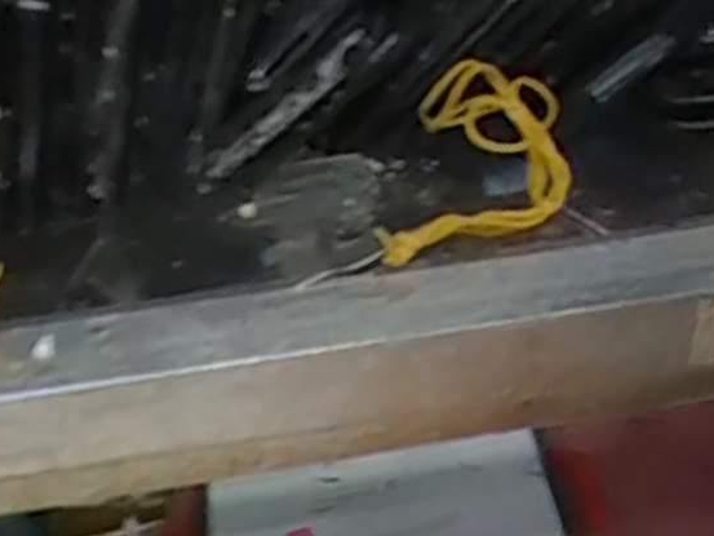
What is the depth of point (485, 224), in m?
0.244
